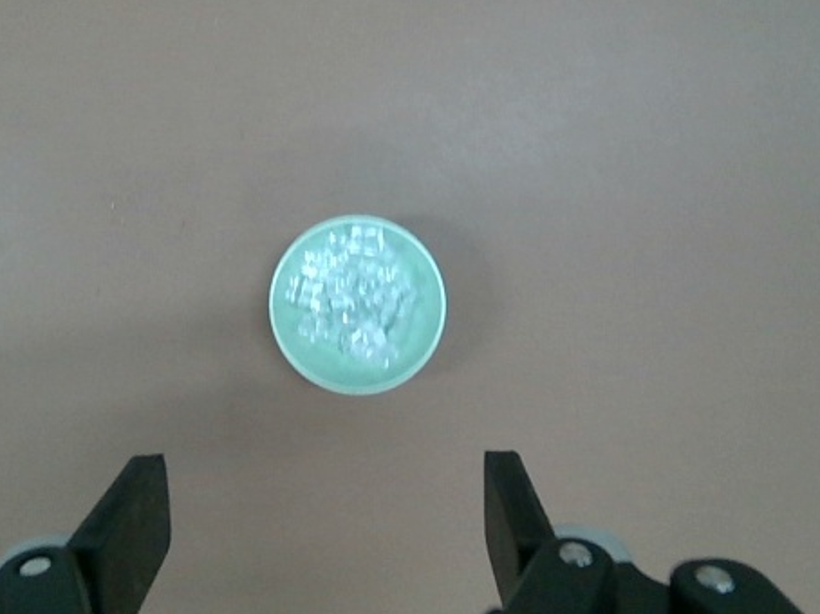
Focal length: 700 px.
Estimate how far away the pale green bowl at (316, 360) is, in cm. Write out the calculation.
Real size ≈ 13.8 cm
Edge pixels: (357, 215), (357, 394)
Size in pixels = 394 - 215 = 179 px
Distance from the camera = focal length · real size / size in pixels = 700 · 13.8 / 179 = 54.0 cm
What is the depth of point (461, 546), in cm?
58.7
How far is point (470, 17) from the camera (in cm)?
57.4
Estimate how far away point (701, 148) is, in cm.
56.9
